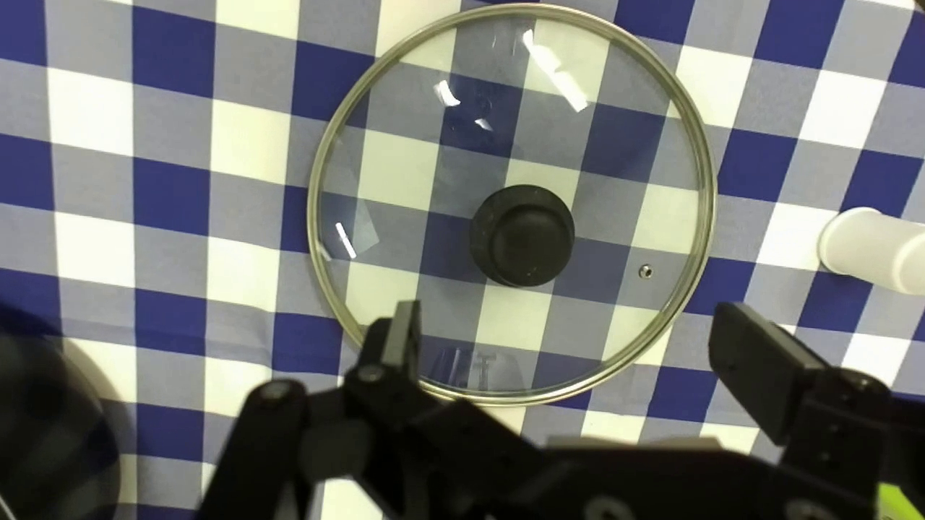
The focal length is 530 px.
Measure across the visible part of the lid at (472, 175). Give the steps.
Physical size ≈ 24.6 cm
Opposite edges: (347, 95), (679, 309)
Size in pixels = √((679 − 347)² + (309 − 95)²) = 395 px
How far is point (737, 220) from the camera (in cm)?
33.8
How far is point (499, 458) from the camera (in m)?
0.085
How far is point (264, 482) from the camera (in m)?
0.085
